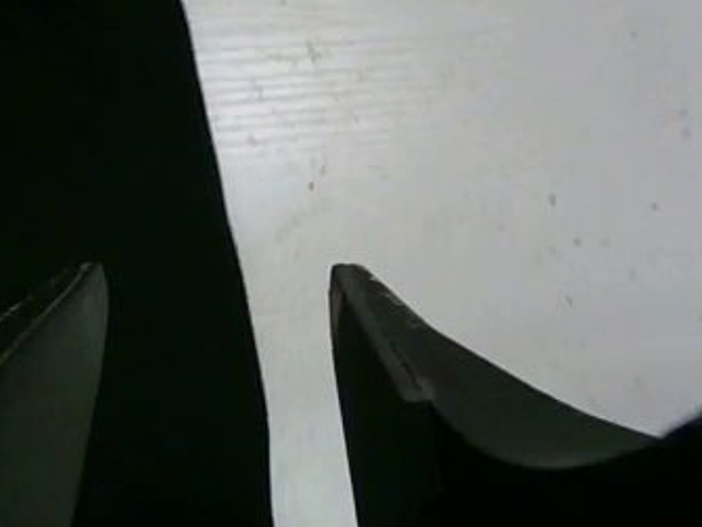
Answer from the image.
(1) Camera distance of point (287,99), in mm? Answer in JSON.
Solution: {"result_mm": 266}
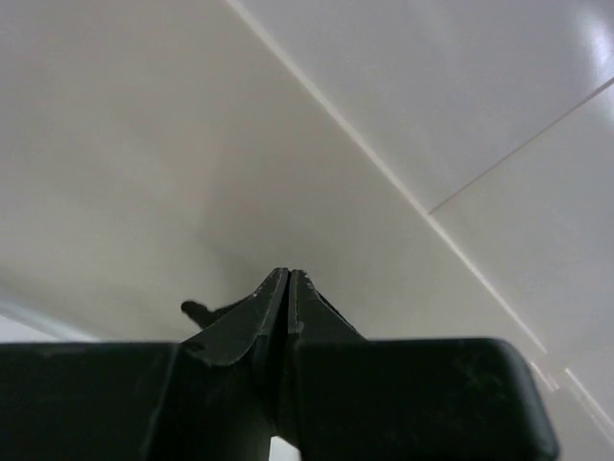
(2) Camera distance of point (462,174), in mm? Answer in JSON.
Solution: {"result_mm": 527}
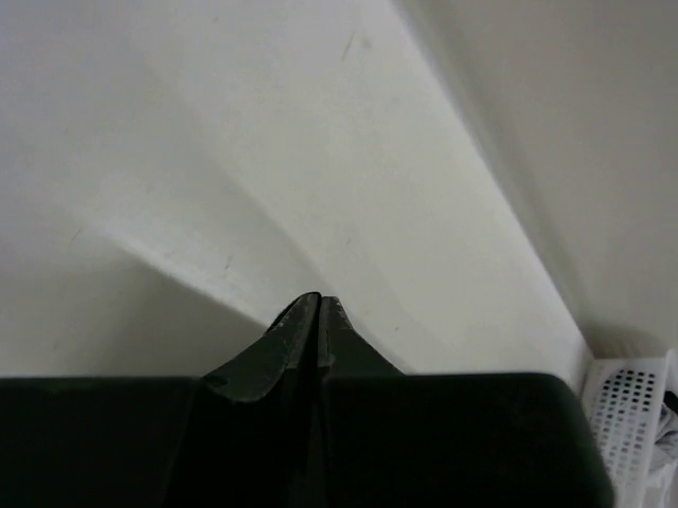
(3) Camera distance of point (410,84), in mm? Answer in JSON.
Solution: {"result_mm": 334}
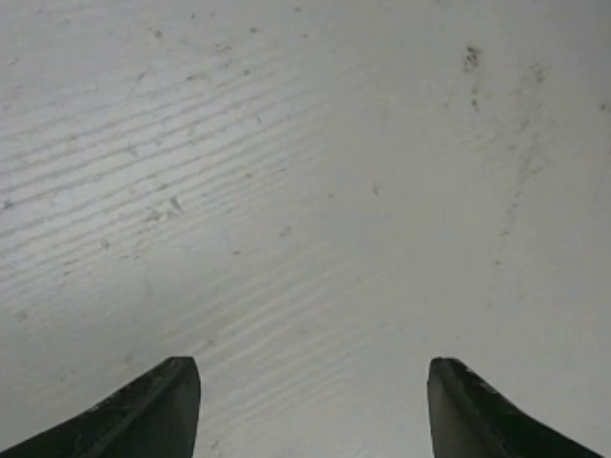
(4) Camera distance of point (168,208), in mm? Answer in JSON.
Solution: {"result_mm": 207}
